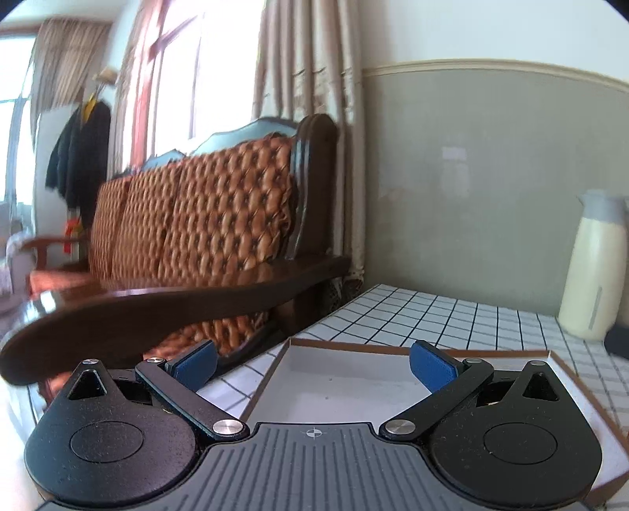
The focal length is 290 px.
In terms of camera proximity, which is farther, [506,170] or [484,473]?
[506,170]

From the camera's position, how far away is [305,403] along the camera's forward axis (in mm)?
280

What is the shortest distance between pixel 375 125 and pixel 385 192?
0.18 metres

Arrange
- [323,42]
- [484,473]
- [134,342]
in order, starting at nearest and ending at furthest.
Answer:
[484,473] < [134,342] < [323,42]

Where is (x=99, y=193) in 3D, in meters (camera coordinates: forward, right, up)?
(1.385, -1.302, 0.470)

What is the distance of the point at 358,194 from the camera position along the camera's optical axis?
68.5cm

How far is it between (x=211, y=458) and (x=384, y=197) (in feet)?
2.31

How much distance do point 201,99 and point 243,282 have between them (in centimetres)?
119.4

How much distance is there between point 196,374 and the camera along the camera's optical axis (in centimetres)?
10.7

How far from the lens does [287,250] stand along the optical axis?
0.61m

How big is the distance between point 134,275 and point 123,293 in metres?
0.83

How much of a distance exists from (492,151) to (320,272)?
1.536 feet

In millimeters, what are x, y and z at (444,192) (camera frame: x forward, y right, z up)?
(605, 294, 178)

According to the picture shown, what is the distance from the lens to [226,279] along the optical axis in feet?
1.49

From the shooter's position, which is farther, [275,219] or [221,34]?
[221,34]

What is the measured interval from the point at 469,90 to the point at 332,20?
1.352 ft

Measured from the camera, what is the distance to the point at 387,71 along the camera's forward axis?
1.995ft

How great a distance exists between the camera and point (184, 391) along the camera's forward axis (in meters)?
0.07

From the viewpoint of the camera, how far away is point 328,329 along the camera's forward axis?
1.508 feet

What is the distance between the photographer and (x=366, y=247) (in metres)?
0.74

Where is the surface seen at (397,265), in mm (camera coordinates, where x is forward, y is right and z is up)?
(703, 203, 14)

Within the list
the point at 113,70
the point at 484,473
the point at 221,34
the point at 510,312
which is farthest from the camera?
the point at 113,70

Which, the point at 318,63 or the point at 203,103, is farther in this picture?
the point at 203,103
